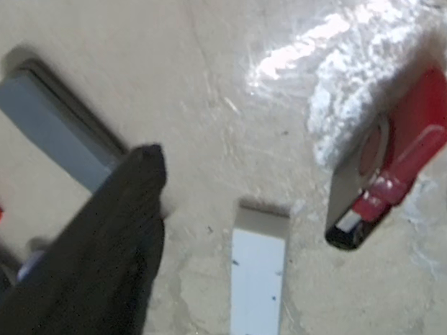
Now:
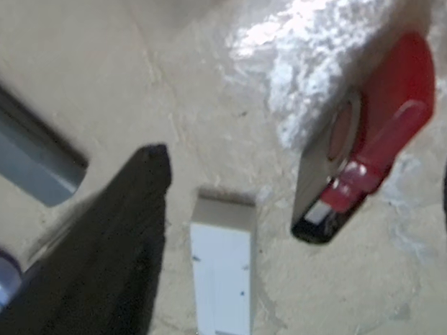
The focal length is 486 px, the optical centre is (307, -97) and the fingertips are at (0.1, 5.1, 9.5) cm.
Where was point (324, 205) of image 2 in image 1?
[355, 215]
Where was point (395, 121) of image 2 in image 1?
[418, 142]
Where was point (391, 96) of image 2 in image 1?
[415, 121]
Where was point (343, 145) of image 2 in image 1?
[373, 162]
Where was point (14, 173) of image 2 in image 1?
[84, 177]
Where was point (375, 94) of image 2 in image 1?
[401, 119]
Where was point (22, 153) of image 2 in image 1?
[94, 159]
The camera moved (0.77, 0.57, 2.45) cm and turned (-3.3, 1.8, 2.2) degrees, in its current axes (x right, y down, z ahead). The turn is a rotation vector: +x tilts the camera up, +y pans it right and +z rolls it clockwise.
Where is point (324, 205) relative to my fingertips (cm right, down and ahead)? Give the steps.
Match in image 1: (355, 215)
Lens distortion: small, but non-square pixels can throw off triangulation
Depth by eye ≈ 11.0 cm
Right of the camera ≈ 0.4 cm
Down from the camera ≈ 6.4 cm
Offset = (right, down, depth) - fingertips = (0.4, 6.4, 11.0) - (0.1, 5.1, 9.5) = (0.3, 1.3, 1.5) cm
Would the fingertips close on that exact spot? no
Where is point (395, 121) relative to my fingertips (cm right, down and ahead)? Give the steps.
Match in image 1: (418, 142)
Lens distortion: small, but non-square pixels can throw off triangulation
Depth by eye ≈ 9.8 cm
Right of the camera ≈ 1.8 cm
Down from the camera ≈ 4.1 cm
Offset = (right, down, depth) - fingertips = (1.8, 4.1, 9.8) - (0.1, 5.1, 9.5) = (1.7, -1.0, 0.3) cm
Would the fingertips close on that exact spot? maybe
